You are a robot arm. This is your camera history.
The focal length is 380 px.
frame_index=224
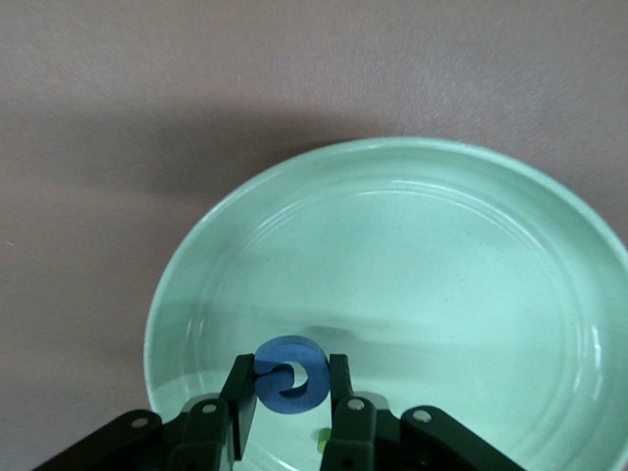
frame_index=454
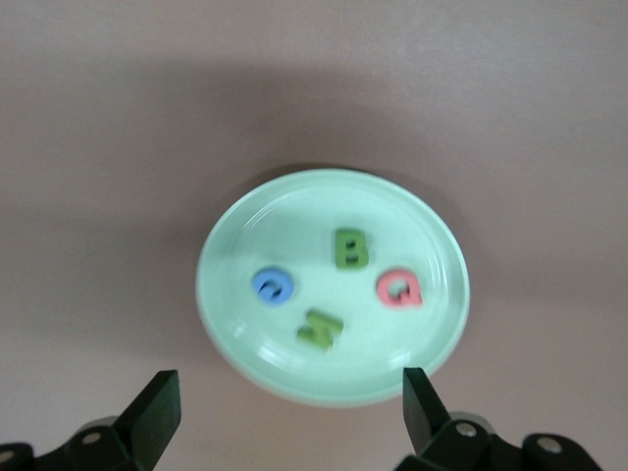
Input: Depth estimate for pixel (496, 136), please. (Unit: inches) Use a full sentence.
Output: Relative to the camera, pixel (496, 136) sits at a depth of 9.7in.
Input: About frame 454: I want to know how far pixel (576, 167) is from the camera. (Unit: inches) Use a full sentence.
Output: Measured from the camera, pixel (576, 167) is 9.8in away.
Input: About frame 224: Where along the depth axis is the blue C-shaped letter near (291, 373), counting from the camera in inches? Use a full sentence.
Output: The depth of the blue C-shaped letter near (291, 373) is 5.9in.
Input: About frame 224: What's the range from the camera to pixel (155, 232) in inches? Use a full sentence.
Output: Relative to the camera, pixel (155, 232) sits at a depth of 6.6in.
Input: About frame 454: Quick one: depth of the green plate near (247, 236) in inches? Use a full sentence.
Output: From the lens, the green plate near (247, 236) is about 11.4in away.
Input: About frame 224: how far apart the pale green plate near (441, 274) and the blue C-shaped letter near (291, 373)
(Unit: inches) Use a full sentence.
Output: The blue C-shaped letter near (291, 373) lies at a distance from the pale green plate near (441, 274) of about 2.9in.
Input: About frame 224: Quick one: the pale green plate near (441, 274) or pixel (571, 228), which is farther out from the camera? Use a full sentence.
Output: Of the two, pixel (571, 228) and the pale green plate near (441, 274), the farther is the pale green plate near (441, 274).
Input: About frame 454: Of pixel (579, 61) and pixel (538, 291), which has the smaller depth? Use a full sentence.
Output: From the camera's viewpoint, the closer of pixel (579, 61) and pixel (538, 291) is pixel (579, 61).
